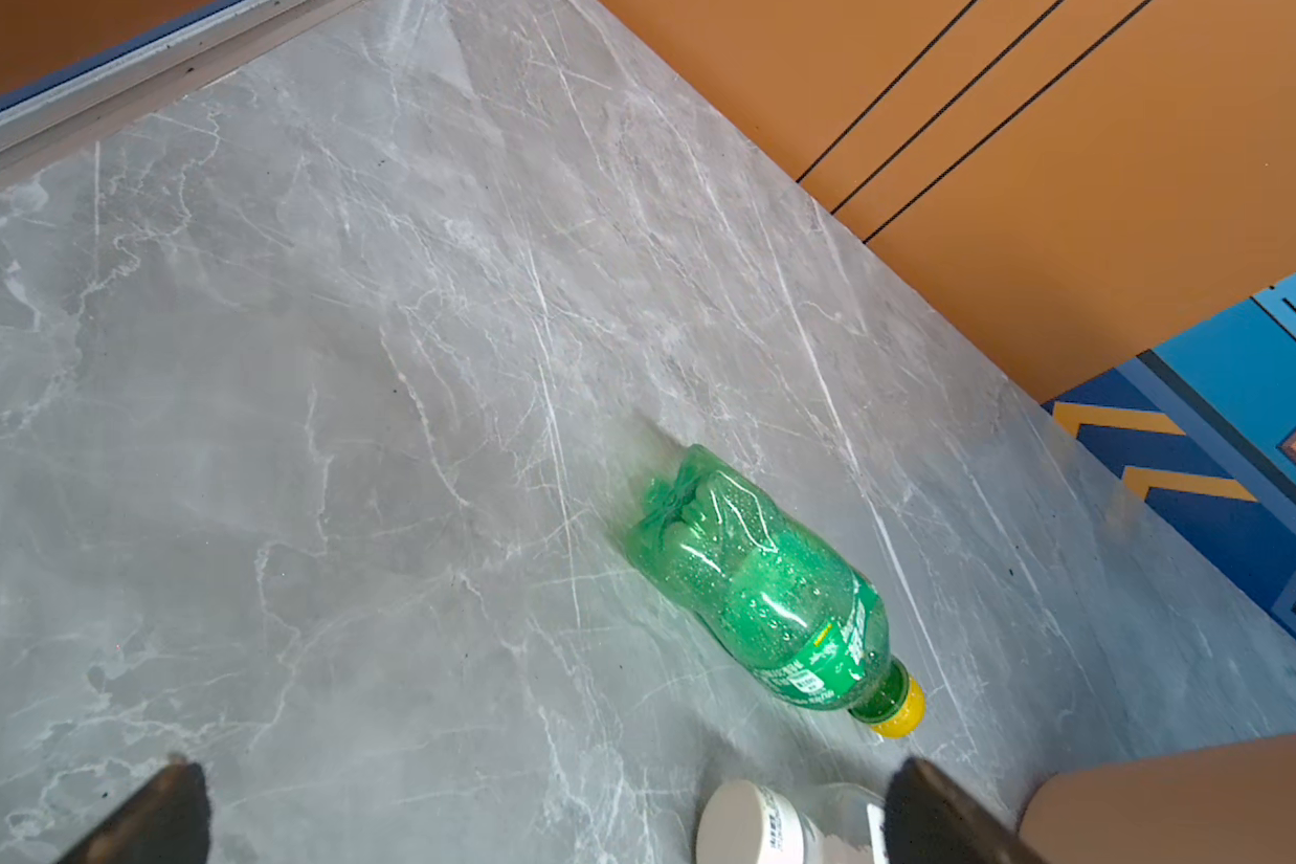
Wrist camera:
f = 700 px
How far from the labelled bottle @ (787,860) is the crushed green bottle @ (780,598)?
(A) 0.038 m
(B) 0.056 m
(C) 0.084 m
C
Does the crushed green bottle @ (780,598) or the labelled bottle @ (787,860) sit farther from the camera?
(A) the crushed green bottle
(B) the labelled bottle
A
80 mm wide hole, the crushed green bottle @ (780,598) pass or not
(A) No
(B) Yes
B
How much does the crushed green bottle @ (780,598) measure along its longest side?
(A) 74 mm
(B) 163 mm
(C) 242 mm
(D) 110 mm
B
